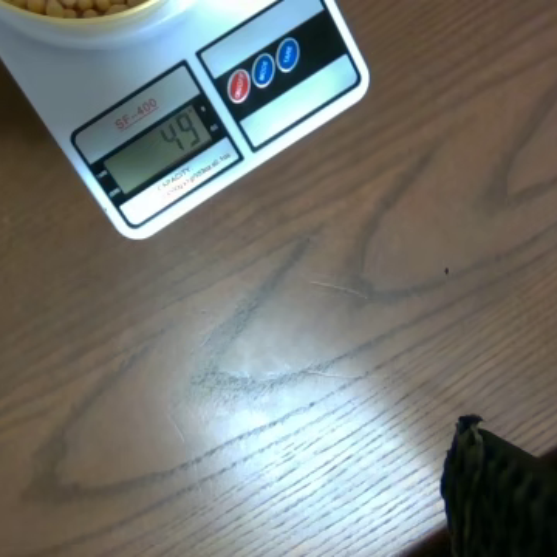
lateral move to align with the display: Left by 0.018 m
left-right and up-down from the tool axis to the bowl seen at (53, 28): Left by 0.064 m / up by 0.074 m
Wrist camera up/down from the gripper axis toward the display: Up
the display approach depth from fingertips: 0.183 m
